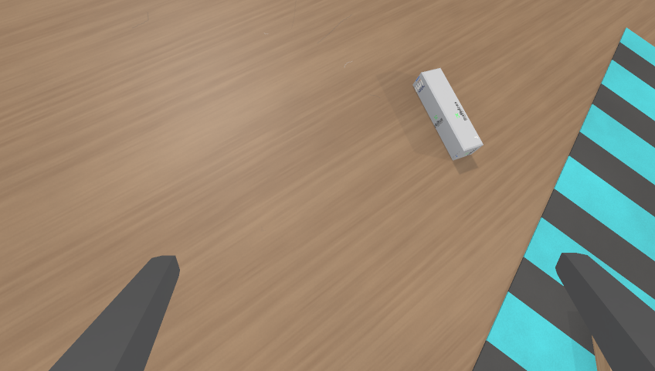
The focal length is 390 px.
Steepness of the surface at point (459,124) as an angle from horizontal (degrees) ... 0°
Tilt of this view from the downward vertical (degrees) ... 25°
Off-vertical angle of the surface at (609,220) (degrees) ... 90°
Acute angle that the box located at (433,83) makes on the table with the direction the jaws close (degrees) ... 67°
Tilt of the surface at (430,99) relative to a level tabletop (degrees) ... 89°
